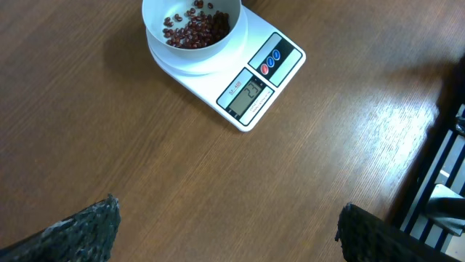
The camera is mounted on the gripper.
Query: How far into the scene is the display, counting from the camera (centimetres)?
Result: 33.3
Query: aligned with the display within 5cm?
Result: Yep
Query: How much reach is still needed along the approach axis to get level with the scale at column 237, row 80 (centimetres)?
Result: 26.0
Query: What's the lateral misalignment of the scale relative to the jaws (centimetres)? Positive means right.
Result: 0.7
